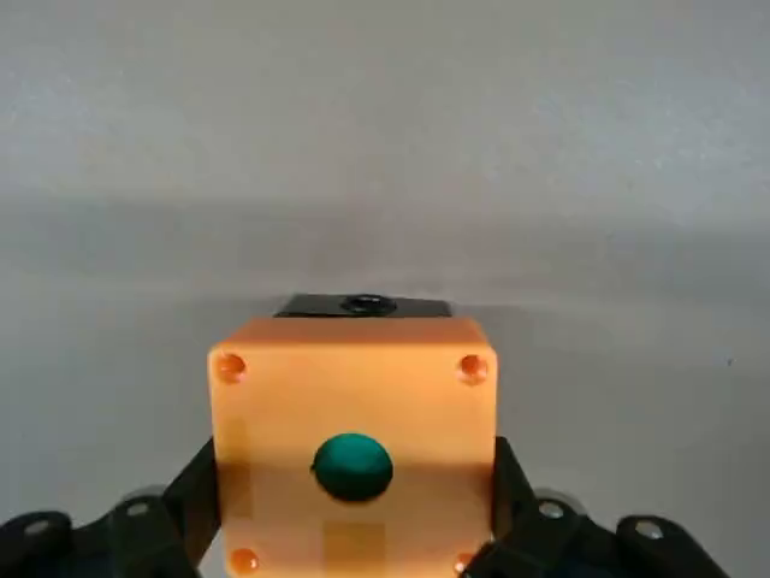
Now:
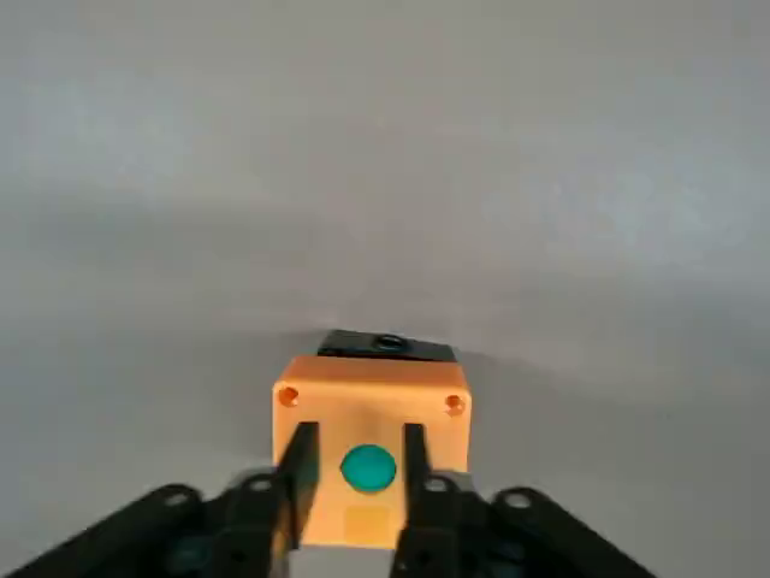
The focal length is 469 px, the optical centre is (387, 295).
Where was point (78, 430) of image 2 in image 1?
out of view
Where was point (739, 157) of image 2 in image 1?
out of view
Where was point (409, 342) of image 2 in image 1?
[393, 301]
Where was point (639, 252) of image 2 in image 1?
[679, 157]
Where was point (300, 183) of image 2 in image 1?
[229, 109]
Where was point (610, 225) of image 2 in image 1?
[639, 125]
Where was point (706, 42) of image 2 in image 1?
out of view
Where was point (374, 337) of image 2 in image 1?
[348, 298]
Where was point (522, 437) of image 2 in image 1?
[545, 408]
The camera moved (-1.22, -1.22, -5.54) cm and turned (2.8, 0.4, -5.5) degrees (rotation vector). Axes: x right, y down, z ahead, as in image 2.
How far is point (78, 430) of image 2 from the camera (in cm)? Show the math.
Same point in image 1: out of view, so can't triangulate
Depth ≈ 27.1 cm
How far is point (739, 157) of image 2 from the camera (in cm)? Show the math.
Same point in image 1: out of view, so can't triangulate
Depth ≈ 23.7 cm
